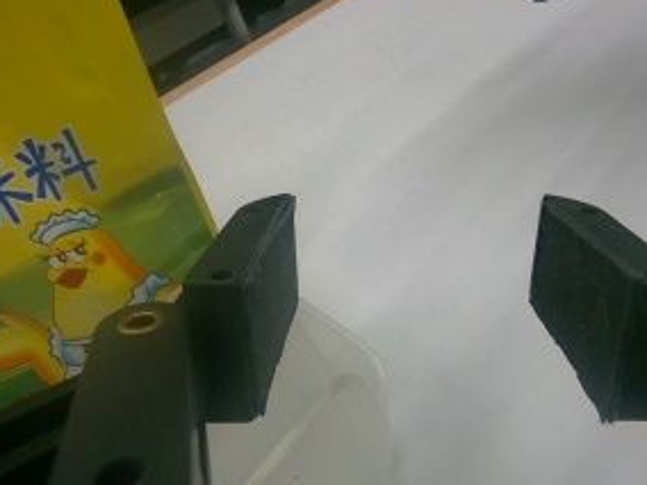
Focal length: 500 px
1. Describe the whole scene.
Two dark gripper jaws are held open above a white surface. On the left is a yellow and green package with blue characters and a cartoon bird, and a translucent plastic item sits beneath the left jaw.
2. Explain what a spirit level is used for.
A spirit level is used to check whether a surface is perfectly horizontal or vertical.
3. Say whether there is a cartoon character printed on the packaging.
Yes, a cartoon bird is printed on the packaging.
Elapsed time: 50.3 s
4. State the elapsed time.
The elapsed time is 50.3 s.
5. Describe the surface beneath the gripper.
It is a flat white surface with a tan edge, like a tabletop.
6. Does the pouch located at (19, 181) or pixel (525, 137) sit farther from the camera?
In terms of distance to the camera, between the pouch located at (19, 181) and pixel (525, 137) the larger belongs to pixel (525, 137).
